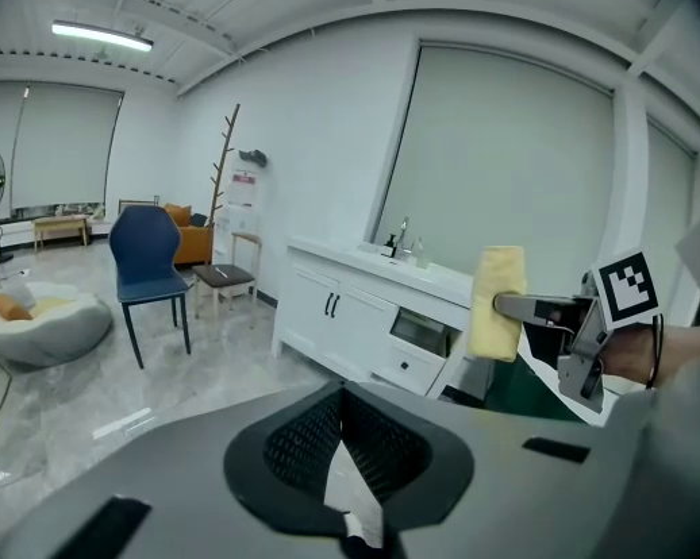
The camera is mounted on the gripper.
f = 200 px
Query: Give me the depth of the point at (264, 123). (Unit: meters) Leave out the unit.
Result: 1.58
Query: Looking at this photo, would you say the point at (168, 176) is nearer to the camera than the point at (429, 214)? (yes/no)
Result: no
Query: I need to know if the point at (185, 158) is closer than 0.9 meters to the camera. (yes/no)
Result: no
